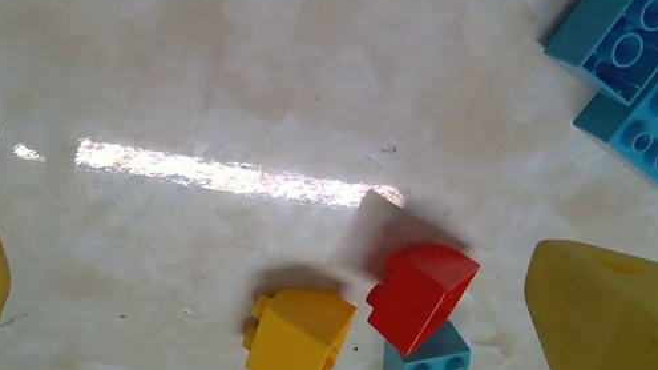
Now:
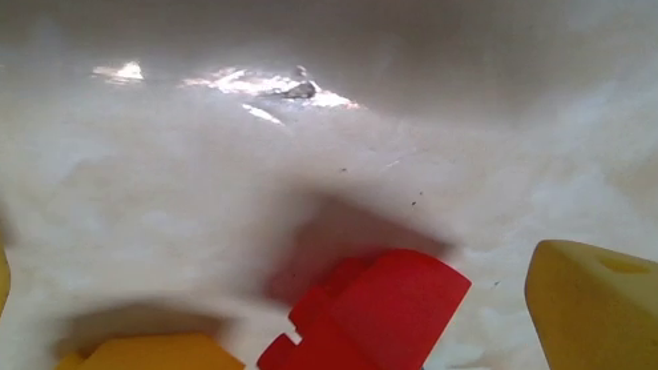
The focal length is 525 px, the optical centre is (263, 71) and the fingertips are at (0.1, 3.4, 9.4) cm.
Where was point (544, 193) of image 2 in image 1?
[518, 215]
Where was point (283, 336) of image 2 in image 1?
[379, 286]
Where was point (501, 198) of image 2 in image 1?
[494, 216]
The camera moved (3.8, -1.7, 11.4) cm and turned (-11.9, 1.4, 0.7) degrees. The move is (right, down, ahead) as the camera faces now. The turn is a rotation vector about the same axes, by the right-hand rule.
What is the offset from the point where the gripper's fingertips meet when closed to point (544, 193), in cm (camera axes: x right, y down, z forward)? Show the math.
In image 1: (518, 215)
Lens distortion: small
With the camera's turn undone = (518, 215) rotated by (11.9, -1.4, -0.7) degrees = (495, 99)
Disparity in y = 99 - 193 = -94 px
Pixels from centre = 99 - 71 = 28 px
Depth = (focal length * move down - pixels from centre * move ahead) / disparity = (525 * (-1.7) - 28 * 11.4) / (-94) = (-892.5 - 319.2) / (-94) = -1211.7 / (-94) = 12.9 cm
Right of the camera = (x - centre x) * depth / focal length = (544 - 263) * 12.9 / 525 = 6.9 cm
Down from the camera = (y - centre y) * depth / focal length = (193 - 71) * 12.9 / 525 = 3.0 cm
From the fingertips = (right, down, depth) - fingertips = (6.9, 3.0, 12.9) - (0.1, 3.4, 9.4) = (6.8, -0.4, 3.5) cm
If I closed now, would that point be between the fingertips? no
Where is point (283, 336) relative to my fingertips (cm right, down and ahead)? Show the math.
In image 1: (379, 286)
Lens distortion: small
With the camera's turn undone = (379, 286) rotated by (11.9, -1.4, -0.7) degrees = (361, 165)
Disparity in y = 165 - 336 = -171 px
Pixels from centre = 165 - 71 = 94 px
Depth = (focal length * move down - pixels from centre * move ahead) / disparity = (525 * (-1.7) - 94 * 11.4) / (-171) = (-892.5 - 1071.6) / (-171) = -1964.1 / (-171) = 11.5 cm
Right of the camera = (x - centre x) * depth / focal length = (283 - 263) * 11.5 / 525 = 0.4 cm
Down from the camera = (y - centre y) * depth / focal length = (336 - 71) * 11.5 / 525 = 5.8 cm
From the fingertips = (right, down, depth) - fingertips = (0.4, 5.8, 11.5) - (0.1, 3.4, 9.4) = (0.3, 2.4, 2.1) cm
If I closed now, would that point be between the fingertips? no
